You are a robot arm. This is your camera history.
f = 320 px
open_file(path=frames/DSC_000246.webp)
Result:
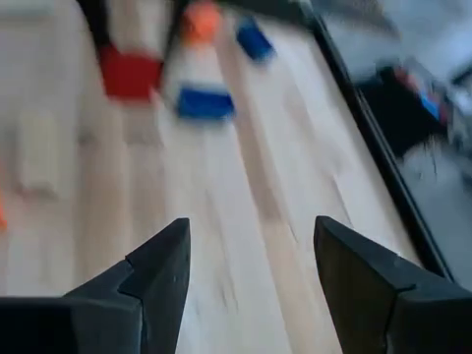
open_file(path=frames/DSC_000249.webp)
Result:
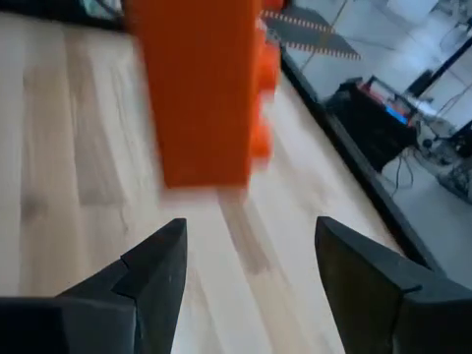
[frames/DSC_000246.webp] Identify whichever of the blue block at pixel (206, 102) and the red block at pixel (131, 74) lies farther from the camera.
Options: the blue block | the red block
the blue block
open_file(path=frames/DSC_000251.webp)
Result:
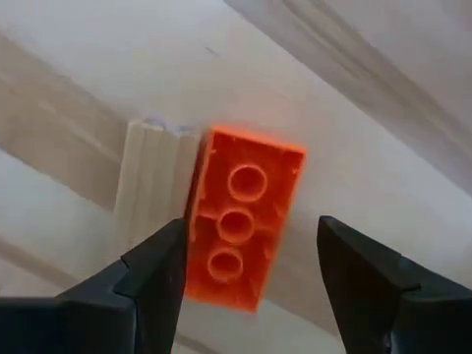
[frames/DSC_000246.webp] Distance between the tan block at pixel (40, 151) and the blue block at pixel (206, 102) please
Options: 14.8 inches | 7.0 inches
7.0 inches
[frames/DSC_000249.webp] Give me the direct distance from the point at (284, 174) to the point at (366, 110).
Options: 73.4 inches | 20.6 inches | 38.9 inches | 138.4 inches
73.4 inches
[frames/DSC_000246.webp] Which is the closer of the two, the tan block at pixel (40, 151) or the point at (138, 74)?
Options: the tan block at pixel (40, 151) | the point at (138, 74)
the point at (138, 74)
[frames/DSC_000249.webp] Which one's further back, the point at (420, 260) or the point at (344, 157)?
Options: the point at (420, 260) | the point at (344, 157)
the point at (344, 157)
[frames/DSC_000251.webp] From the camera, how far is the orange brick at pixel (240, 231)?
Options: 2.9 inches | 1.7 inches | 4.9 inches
4.9 inches
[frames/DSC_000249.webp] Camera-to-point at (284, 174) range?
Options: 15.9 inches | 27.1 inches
15.9 inches
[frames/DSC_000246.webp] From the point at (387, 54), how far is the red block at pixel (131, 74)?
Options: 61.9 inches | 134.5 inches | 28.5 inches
134.5 inches
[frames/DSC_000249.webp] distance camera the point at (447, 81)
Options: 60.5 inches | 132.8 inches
132.8 inches
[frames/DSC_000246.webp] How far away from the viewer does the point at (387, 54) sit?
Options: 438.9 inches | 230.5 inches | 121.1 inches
121.1 inches
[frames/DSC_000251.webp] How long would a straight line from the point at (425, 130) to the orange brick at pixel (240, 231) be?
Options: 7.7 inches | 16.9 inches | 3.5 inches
3.5 inches
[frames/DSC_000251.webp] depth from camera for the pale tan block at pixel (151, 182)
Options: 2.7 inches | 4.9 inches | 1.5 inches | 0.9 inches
4.9 inches
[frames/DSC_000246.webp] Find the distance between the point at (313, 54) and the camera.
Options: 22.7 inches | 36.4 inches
22.7 inches
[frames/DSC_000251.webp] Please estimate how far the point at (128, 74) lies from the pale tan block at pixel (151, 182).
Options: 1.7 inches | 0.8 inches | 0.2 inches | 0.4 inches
1.7 inches
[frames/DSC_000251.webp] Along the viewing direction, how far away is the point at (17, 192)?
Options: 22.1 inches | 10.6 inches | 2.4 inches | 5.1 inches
5.1 inches
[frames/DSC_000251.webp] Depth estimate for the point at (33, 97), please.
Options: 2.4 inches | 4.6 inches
4.6 inches
